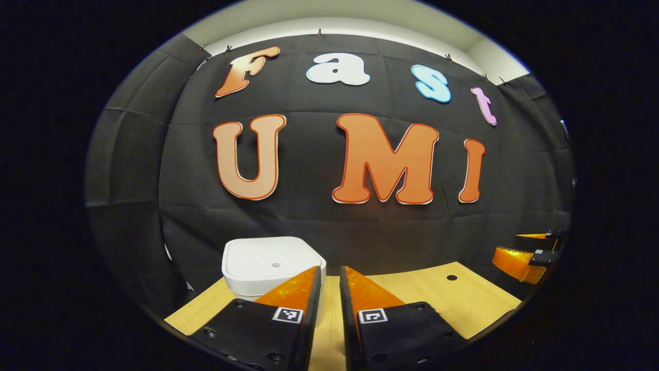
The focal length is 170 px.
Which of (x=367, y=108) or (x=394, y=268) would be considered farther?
(x=394, y=268)

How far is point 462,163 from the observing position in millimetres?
493

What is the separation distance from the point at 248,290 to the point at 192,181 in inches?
21.67

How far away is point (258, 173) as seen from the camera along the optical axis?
51.4 cm

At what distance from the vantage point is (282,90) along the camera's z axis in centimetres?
47.7

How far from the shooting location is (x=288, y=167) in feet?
1.690

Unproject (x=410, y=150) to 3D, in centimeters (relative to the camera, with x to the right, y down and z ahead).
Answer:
(27.1, -14.5, 49.0)

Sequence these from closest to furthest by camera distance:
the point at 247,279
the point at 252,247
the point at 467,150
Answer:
the point at 247,279, the point at 252,247, the point at 467,150

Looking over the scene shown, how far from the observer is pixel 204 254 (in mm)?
521

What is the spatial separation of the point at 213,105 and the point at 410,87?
2.650ft

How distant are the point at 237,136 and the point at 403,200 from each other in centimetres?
64.1

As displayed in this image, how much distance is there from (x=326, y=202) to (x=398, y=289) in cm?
46.7

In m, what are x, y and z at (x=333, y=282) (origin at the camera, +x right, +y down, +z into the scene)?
(0.015, 0.415, 0.552)

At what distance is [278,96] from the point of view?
0.479 m

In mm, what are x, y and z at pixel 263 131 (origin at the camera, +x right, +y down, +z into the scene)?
(-213, -210, 474)

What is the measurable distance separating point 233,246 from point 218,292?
0.337m

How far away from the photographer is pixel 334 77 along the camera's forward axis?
46.7cm

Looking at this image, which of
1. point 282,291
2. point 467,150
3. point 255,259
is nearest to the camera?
point 282,291

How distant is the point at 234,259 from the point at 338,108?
56.3cm

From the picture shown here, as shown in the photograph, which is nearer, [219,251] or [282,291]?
[282,291]

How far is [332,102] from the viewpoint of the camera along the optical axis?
0.481m

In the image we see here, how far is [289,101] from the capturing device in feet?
1.581

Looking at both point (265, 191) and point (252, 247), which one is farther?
point (265, 191)
